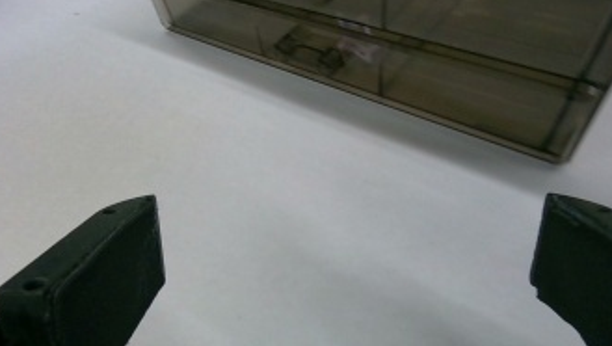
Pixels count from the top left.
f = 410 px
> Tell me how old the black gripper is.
I can't tell the gripper's age from this photo.
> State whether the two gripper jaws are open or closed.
The gripper jaws are open, with a wide gap between them.
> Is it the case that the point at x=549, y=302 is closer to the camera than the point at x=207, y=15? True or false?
True.
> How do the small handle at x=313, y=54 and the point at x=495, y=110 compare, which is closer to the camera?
The point at x=495, y=110.
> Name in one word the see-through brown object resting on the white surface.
Box
